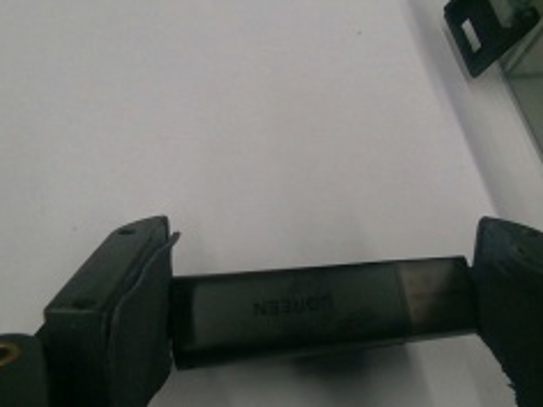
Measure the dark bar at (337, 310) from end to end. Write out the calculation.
True span: about 5.1 cm
Endpoints: (173, 323), (473, 300)
Span in pixels = sqrt((473 - 173)^2 + (323 - 300)^2) = 301 px
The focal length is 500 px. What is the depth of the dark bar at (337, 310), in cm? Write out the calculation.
Distance = focal length * true span / span in pixels = 500 * 5.1 / 301 = 8.5 cm
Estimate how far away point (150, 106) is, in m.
0.138
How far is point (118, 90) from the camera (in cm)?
13.9
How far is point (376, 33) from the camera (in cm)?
16.3
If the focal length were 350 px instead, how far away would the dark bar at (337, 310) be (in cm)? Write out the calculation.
Distance = focal length * true span / span in pixels = 350 * 5.1 / 301 = 5.9 cm
